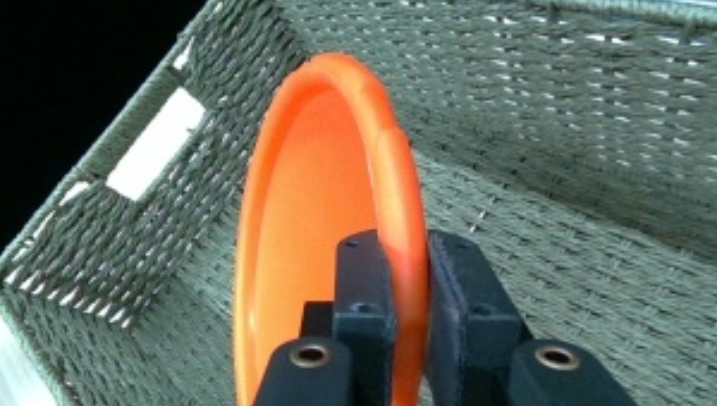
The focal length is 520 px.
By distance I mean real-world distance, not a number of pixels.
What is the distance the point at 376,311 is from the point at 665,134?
0.710 ft

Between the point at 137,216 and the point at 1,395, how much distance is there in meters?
0.232

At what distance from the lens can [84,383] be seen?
0.250 metres

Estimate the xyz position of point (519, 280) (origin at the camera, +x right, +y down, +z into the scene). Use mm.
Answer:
(87, 42, 281)

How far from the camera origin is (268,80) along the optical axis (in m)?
0.388

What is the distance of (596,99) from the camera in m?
0.245

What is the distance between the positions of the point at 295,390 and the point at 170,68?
31.1 centimetres

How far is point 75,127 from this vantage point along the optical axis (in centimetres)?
82.9

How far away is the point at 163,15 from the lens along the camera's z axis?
870 millimetres

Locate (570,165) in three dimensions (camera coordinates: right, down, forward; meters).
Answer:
(0.121, -0.021, 0.300)

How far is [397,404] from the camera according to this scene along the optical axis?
0.286 ft

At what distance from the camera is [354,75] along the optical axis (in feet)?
0.420

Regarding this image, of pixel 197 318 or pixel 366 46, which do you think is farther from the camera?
pixel 197 318

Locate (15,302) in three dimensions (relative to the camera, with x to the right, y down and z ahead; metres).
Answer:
(-0.197, 0.057, 0.290)

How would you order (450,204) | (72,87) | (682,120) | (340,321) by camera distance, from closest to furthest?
(340,321)
(682,120)
(450,204)
(72,87)

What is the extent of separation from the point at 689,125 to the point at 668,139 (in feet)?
0.053

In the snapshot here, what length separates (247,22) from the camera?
1.176ft

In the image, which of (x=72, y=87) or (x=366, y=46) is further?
(x=72, y=87)

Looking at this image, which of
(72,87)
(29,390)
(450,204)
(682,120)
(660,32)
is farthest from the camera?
(72,87)

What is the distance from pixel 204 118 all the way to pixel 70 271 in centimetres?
13.3

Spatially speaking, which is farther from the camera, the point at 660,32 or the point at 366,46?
the point at 366,46

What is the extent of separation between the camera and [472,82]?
298 mm

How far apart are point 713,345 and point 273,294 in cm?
19.7
